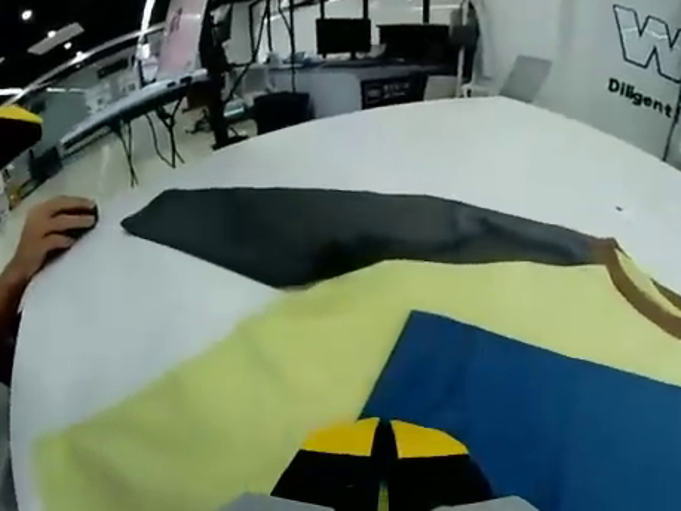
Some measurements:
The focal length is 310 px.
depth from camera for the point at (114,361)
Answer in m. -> About 0.149 meters
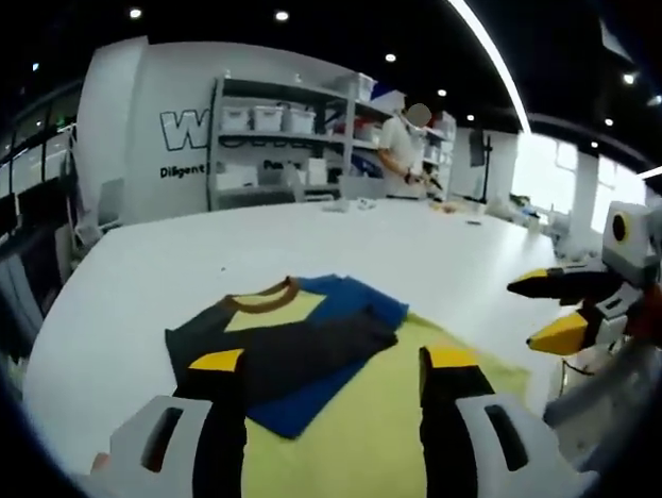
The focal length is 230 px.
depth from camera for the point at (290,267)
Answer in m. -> About 0.484 meters
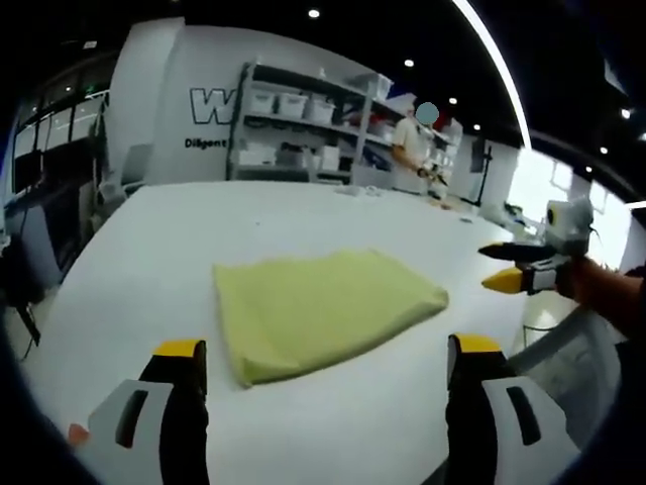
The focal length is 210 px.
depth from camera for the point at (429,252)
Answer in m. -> About 0.573 meters
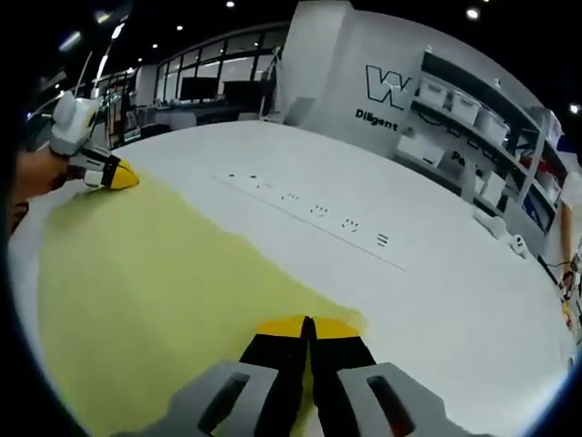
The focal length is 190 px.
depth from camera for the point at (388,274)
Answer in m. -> About 0.171 meters
